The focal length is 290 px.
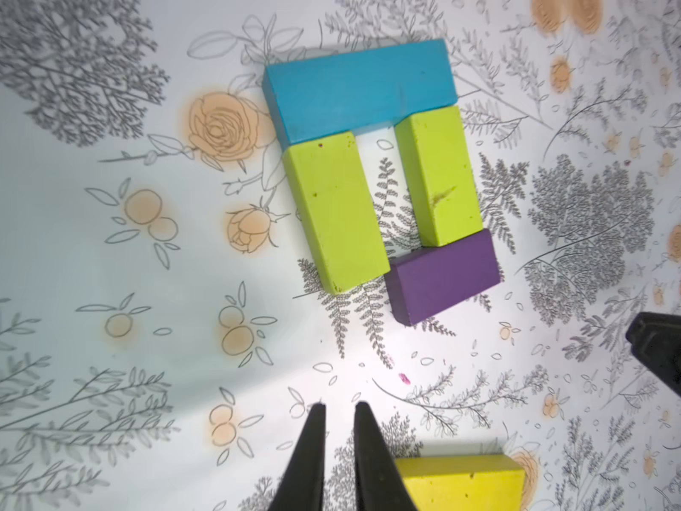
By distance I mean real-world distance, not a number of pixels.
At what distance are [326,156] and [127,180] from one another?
0.075 metres

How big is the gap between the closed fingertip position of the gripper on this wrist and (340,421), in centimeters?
5.1

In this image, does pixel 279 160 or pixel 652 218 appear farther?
pixel 652 218

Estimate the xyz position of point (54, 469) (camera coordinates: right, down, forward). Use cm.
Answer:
(-10.1, 7.0, 9.9)

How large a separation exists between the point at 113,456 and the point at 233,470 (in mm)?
45

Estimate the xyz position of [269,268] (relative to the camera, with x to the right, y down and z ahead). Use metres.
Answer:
(-0.031, 0.005, 0.125)

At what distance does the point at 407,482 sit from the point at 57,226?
17.7 cm

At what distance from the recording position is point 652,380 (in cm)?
24.3

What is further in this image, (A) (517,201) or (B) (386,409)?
(A) (517,201)

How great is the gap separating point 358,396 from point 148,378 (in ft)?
0.300

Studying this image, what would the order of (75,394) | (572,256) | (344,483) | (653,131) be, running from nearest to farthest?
(75,394)
(344,483)
(572,256)
(653,131)

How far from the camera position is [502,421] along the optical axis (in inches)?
7.10

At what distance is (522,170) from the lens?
0.180m

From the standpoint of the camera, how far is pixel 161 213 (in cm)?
10.9

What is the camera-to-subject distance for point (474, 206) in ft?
0.483

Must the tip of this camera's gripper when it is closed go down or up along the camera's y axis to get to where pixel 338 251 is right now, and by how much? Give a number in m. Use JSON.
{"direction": "up", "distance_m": 0.051}

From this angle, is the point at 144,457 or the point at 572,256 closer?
the point at 144,457

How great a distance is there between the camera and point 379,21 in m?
0.142

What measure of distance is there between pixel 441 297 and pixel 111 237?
141 millimetres

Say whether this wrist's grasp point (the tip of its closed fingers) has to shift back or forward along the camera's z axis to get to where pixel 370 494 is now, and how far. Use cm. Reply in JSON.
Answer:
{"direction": "back", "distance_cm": 3.3}

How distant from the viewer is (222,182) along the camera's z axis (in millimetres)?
117

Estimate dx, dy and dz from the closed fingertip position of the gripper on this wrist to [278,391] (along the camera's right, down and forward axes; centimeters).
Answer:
(-2.6, 0.7, 3.2)

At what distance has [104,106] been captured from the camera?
0.332ft

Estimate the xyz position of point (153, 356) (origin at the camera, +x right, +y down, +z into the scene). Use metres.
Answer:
(-0.072, 0.036, 0.109)

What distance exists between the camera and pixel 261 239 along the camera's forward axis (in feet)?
0.404

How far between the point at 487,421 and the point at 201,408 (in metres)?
0.161

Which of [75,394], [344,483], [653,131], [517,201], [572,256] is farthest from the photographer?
[653,131]
